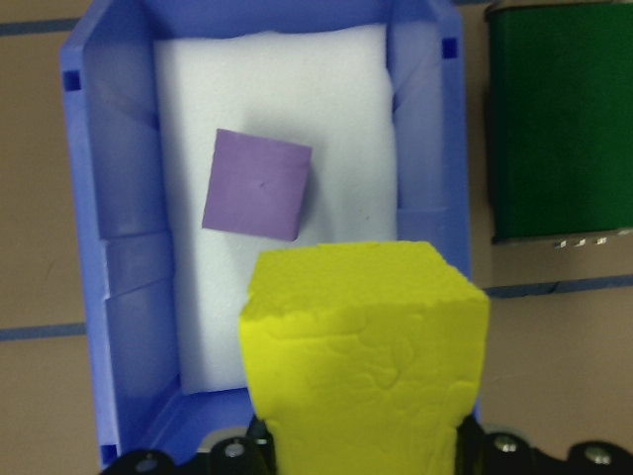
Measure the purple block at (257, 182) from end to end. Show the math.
True size ≈ 5.9 cm
Edges: (249, 234), (265, 138)
Apparent size = sqrt((265 - 249)^2 + (234 - 138)^2) = 97 px
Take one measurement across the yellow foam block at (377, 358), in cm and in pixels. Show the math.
True size ≈ 6.0 cm
Edges: (243, 358), (483, 358)
Apparent size = 483 - 243 = 240 px
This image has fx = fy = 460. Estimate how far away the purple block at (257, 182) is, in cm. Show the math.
Depth = focal length * true size / apparent size = 460 * 5.9 / 97 = 28.0 cm
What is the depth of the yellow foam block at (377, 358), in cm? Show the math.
Depth = focal length * true size / apparent size = 460 * 6.0 / 240 = 11.5 cm
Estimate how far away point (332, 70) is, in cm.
33.8
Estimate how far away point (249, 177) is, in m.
0.279
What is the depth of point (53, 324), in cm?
37.5
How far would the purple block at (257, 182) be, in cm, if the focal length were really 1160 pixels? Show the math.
Depth = focal length * true size / apparent size = 1160 * 5.9 / 97 = 70.6 cm
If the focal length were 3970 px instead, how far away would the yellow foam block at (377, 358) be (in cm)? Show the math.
Depth = focal length * true size / apparent size = 3970 * 6.0 / 240 = 99.2 cm
